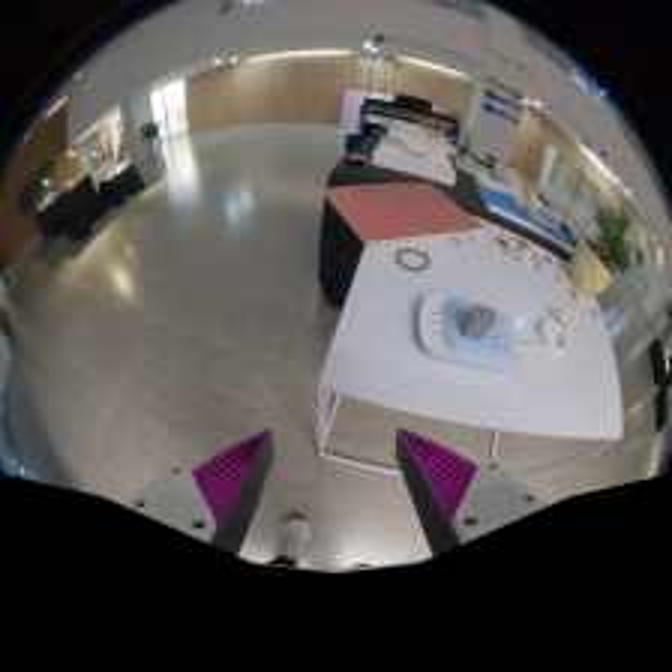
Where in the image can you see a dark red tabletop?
<376, 211>
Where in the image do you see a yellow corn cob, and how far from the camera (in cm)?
This image doesn't seem to have a yellow corn cob in it.
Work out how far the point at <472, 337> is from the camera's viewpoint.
roughly 35.2 cm
